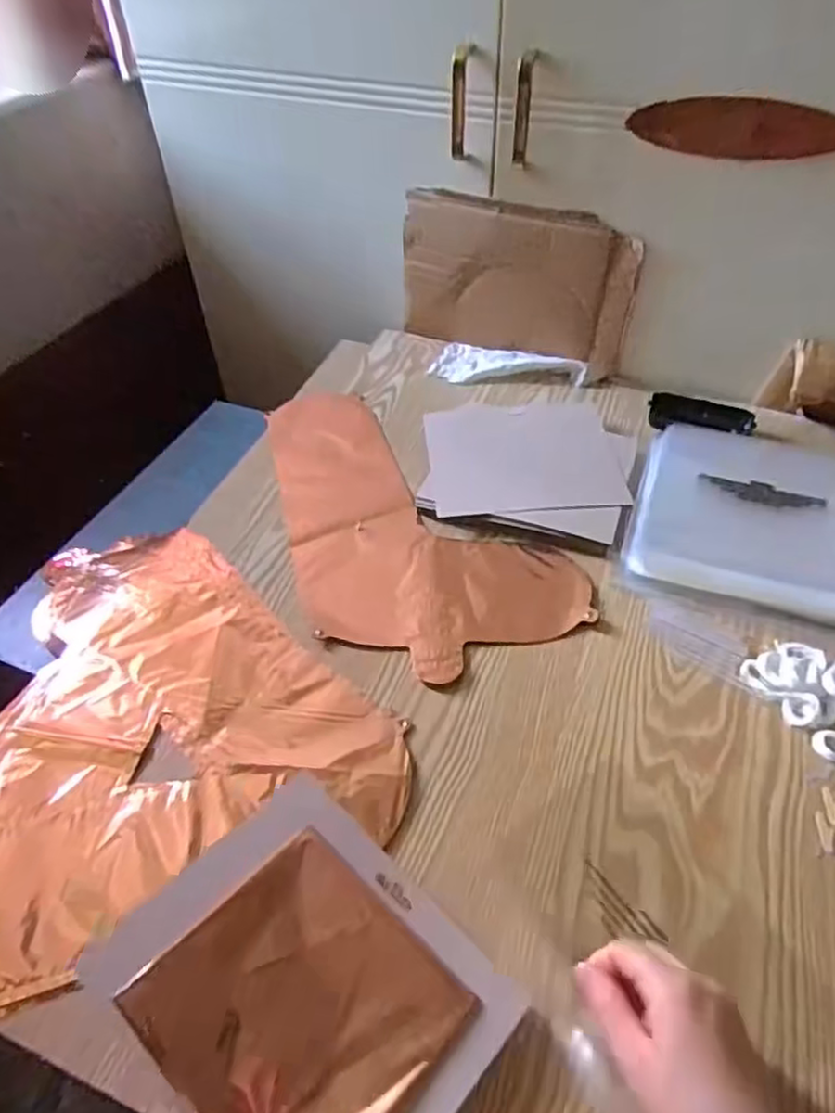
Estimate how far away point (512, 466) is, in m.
0.701
